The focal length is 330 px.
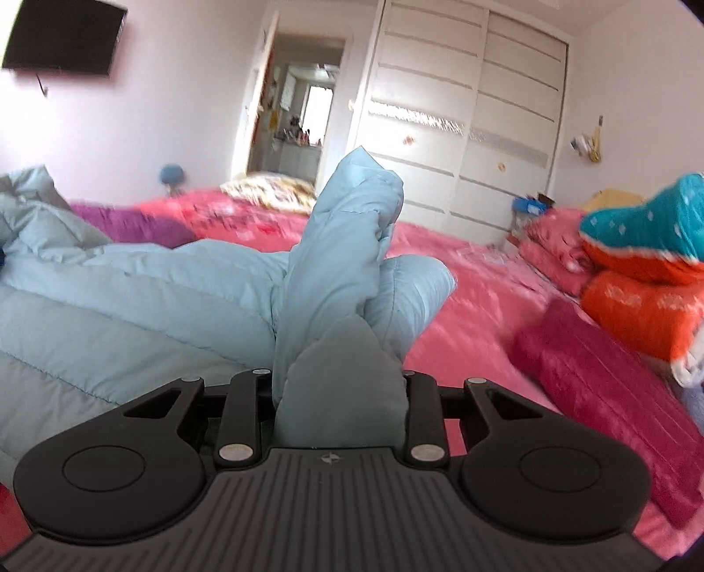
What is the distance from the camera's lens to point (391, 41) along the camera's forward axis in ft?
6.231

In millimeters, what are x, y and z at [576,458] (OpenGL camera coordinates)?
(47, -36, -46)

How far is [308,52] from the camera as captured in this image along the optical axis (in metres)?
2.591

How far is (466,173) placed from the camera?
2169 millimetres

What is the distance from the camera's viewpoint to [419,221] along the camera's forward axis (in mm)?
2357

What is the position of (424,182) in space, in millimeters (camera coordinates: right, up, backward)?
(602, 718, -2249)

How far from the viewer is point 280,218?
963mm

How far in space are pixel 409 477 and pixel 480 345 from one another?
50.0 centimetres

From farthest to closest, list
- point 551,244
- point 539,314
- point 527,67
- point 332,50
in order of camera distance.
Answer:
1. point 332,50
2. point 527,67
3. point 551,244
4. point 539,314

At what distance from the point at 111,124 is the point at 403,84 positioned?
6.338 feet

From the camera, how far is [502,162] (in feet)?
6.864

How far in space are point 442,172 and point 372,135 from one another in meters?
0.576

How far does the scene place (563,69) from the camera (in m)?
1.714

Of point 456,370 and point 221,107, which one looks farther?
point 221,107

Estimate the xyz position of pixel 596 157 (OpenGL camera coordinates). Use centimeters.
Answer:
(155.2, 75.5, -143.1)

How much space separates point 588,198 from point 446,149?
1064 mm

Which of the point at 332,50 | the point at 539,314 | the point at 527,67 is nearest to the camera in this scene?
the point at 539,314

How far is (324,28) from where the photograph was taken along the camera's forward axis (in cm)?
225.9

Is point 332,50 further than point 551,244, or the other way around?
point 332,50

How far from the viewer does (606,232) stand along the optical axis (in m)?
0.714

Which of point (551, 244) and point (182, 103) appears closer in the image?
point (551, 244)

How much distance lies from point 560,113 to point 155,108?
9.456ft

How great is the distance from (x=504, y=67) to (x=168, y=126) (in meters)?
2.442
